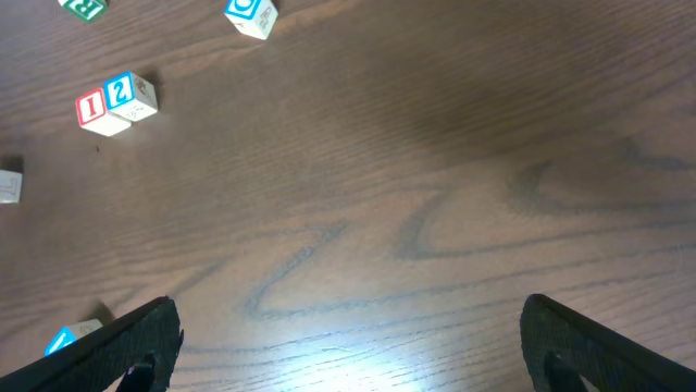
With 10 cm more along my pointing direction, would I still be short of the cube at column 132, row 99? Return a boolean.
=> True
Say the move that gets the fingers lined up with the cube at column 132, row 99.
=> Left: 18.9 cm and up: 1.9 cm.
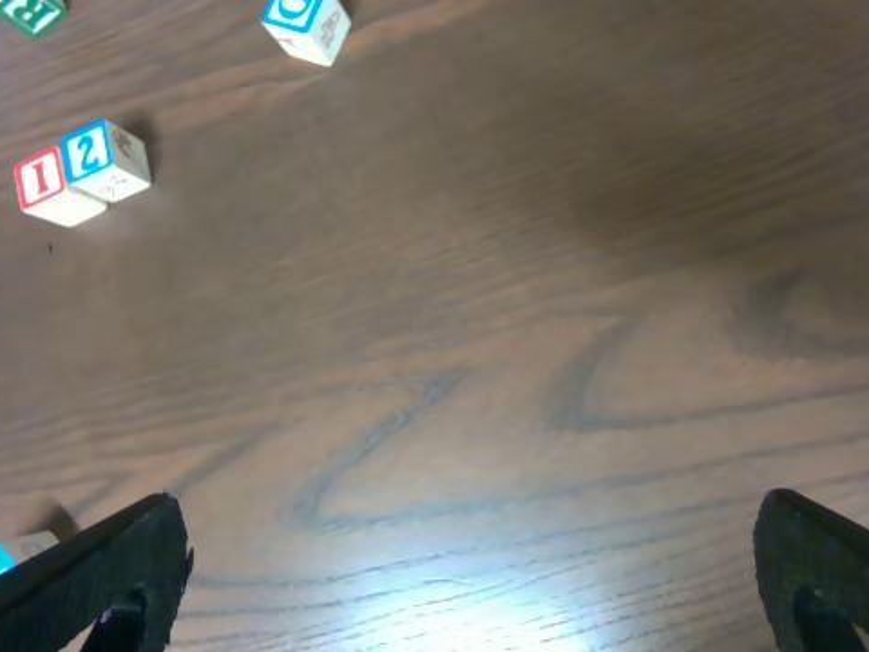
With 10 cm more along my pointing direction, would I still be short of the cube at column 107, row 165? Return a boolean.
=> True
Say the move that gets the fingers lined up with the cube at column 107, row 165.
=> Left: 18.9 cm and up: 1.9 cm.
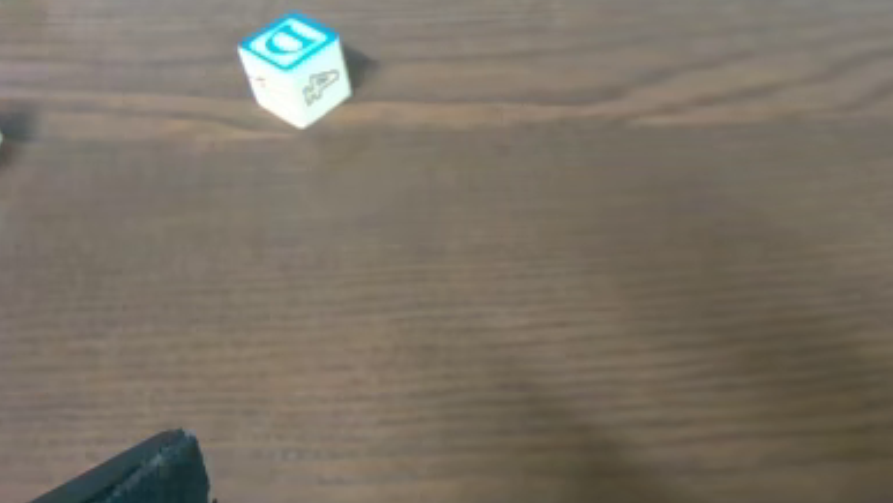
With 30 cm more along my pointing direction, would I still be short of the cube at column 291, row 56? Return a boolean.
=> False
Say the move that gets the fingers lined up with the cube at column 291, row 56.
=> Left: 10.7 cm and up: 0.5 cm.
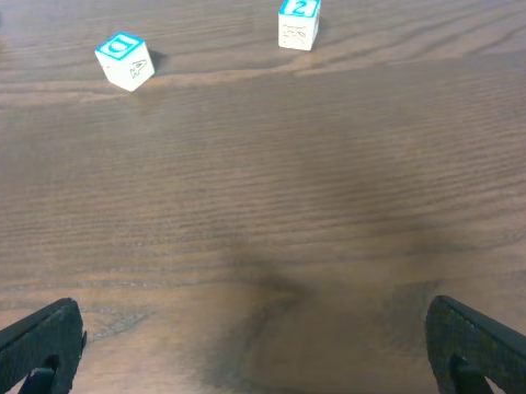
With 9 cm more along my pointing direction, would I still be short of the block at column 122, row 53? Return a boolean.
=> True
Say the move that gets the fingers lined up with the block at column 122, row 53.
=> Left: 10.0 cm and up: 5.8 cm.
